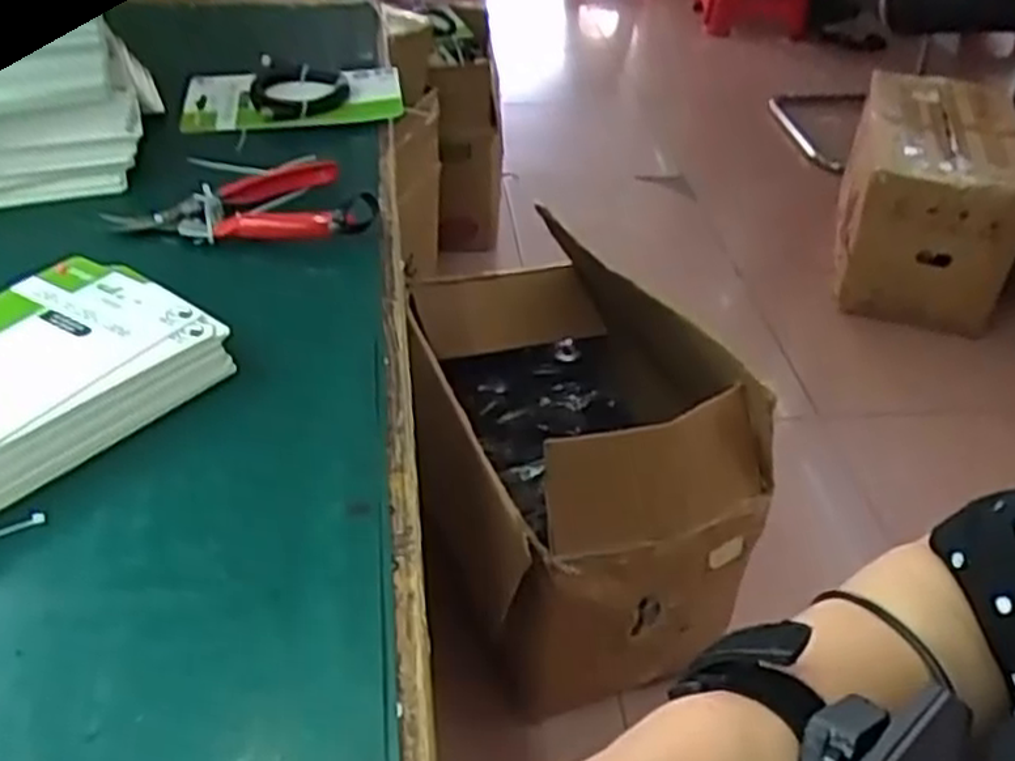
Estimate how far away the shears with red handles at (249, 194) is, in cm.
61.4
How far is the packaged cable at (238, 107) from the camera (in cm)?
75.1
